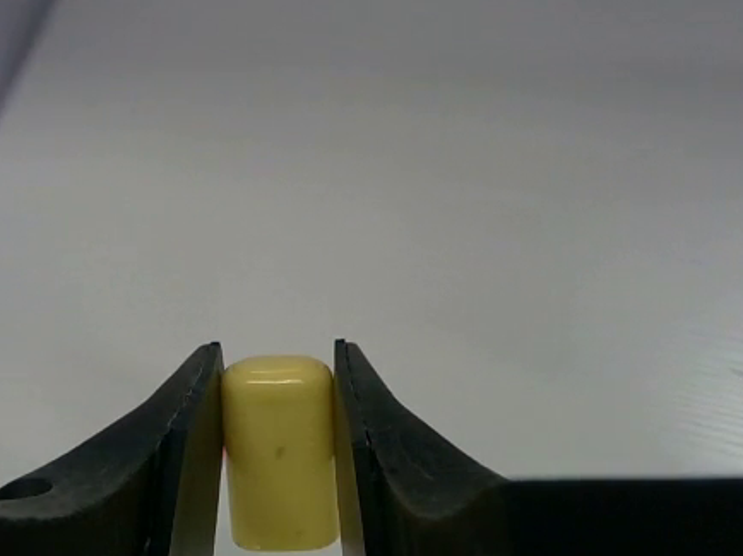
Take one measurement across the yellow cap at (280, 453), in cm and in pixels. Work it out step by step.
Real span ≈ 4.0 cm
Edge pixels: (276, 355), (284, 550)
Span in pixels = √((284 - 276)² + (550 - 355)²) = 195 px
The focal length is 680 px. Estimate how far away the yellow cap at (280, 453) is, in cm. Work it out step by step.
Distance = focal length · real span / span in pixels = 680 · 4.0 / 195 = 13.9 cm
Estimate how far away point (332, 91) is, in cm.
44.9
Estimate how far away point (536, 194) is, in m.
0.359
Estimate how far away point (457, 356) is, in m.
0.348
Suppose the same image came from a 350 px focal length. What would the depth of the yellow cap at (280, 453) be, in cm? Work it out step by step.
Distance = focal length · real span / span in pixels = 350 · 4.0 / 195 = 7.2 cm
